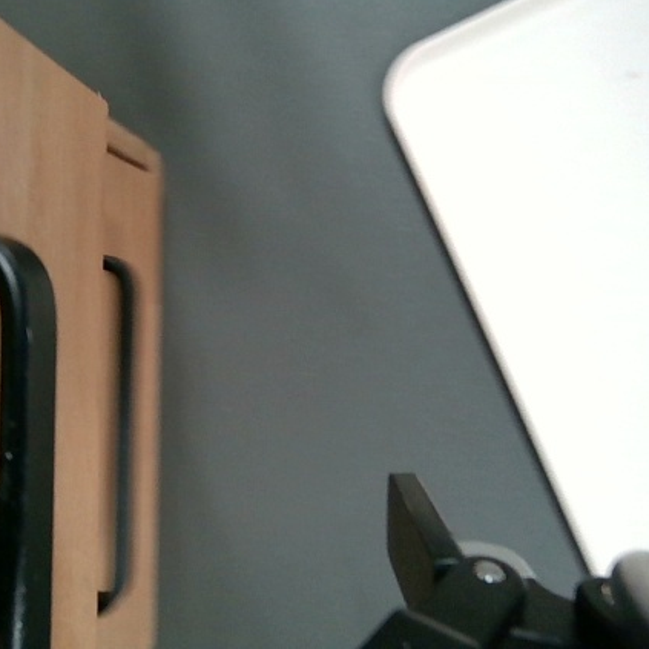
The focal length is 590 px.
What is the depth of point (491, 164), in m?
0.356
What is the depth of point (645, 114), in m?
0.339
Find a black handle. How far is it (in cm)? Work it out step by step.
Location: (117, 266)
Opposite edges: (115, 600), (119, 260)
Size in pixels = √((119 - 115)² + (600 - 260)²) = 340 px
Actual size ≈ 16.3 cm
Depth = focal length · actual size / size in pixels = 590 · 16.3 / 340 = 28.3 cm
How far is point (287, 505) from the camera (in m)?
0.378
